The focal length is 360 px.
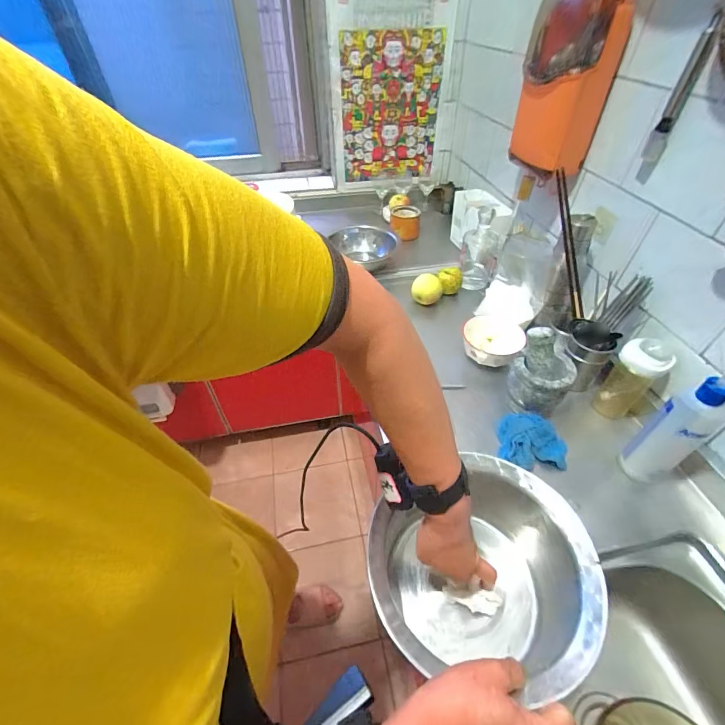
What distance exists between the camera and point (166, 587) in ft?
0.72

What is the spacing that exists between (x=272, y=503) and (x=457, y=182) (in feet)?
4.32

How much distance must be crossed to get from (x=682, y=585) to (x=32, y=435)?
33.05 inches

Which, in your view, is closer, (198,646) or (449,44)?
(198,646)

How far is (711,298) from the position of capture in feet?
1.80

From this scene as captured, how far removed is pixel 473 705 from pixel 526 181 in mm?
898

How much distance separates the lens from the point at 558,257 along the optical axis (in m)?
0.72

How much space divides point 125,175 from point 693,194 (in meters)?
0.74

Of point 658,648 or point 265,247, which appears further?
point 658,648

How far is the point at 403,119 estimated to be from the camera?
3.747 feet

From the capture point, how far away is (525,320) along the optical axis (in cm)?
77.6

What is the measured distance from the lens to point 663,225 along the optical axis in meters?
0.60

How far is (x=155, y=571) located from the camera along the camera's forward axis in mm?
212

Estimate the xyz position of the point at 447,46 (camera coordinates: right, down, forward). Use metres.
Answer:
(0.248, -0.926, 1.061)

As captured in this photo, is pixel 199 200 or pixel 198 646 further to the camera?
pixel 198 646

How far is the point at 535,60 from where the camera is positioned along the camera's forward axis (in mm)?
719

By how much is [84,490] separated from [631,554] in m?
0.68

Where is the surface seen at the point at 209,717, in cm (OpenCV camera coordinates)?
(-10.4, 24.1, 24.6)

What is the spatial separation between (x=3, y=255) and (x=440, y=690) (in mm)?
399

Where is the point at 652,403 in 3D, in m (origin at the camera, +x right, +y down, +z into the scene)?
(0.507, 0.072, 0.634)

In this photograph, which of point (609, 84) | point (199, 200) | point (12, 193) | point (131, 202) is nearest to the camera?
point (12, 193)

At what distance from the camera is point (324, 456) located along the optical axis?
1436 millimetres

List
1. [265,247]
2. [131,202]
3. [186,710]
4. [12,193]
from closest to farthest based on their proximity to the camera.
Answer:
[12,193]
[131,202]
[265,247]
[186,710]
